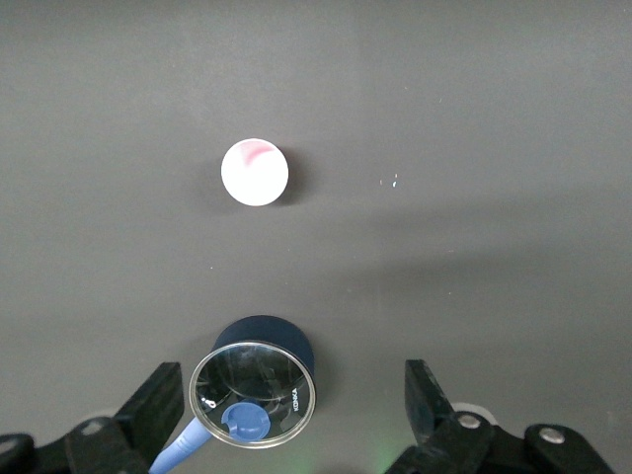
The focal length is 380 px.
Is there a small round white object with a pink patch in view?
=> Yes, there is.
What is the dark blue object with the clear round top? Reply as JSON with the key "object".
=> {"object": "cup"}
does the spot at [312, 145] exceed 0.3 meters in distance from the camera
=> Yes
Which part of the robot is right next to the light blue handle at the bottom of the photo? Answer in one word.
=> Gripper
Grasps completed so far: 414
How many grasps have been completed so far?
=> So far, 414 grasps have been completed.
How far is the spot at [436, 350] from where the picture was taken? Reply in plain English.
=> Close to 0.586 meters.
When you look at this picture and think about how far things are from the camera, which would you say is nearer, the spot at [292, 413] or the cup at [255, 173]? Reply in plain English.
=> The cup at [255, 173] is nearer.
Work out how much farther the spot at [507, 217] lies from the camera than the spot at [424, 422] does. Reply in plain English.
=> Approximately 0.403 meters.
